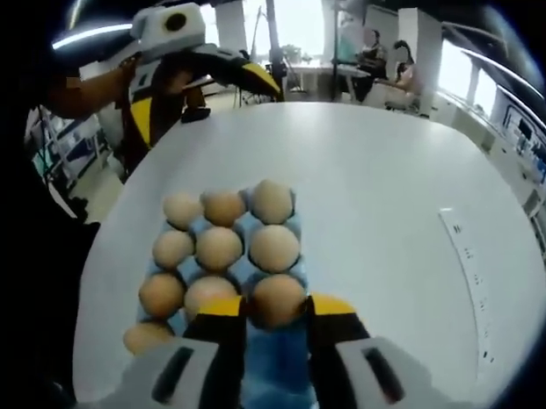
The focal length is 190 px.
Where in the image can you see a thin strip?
(463, 247)

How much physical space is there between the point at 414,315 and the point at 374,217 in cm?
12.6

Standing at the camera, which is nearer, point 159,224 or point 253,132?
point 159,224

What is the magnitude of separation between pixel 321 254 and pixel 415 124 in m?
0.573

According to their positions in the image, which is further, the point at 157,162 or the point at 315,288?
the point at 157,162

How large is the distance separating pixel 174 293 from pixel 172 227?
0.078 m

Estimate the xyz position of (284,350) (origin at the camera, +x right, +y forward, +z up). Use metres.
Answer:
(0.007, 0.096, -0.099)

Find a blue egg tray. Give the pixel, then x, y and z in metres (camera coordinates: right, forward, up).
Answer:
(276, 367), at (0.002, 0.088, -0.110)

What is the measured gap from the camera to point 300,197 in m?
0.229

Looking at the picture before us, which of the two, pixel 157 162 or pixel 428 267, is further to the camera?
pixel 157 162

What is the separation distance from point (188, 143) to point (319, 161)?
0.960 ft

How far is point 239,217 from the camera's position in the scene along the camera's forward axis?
0.567 feet

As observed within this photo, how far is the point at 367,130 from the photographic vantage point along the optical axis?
364 millimetres

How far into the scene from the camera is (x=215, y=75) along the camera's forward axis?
15.7 cm

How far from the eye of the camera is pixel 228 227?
0.557 feet

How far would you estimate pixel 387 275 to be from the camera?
0.149 metres

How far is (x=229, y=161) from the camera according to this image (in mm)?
299

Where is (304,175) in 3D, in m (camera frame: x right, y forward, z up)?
(0.045, 0.257, 0.041)

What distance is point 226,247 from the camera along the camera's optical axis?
0.136m
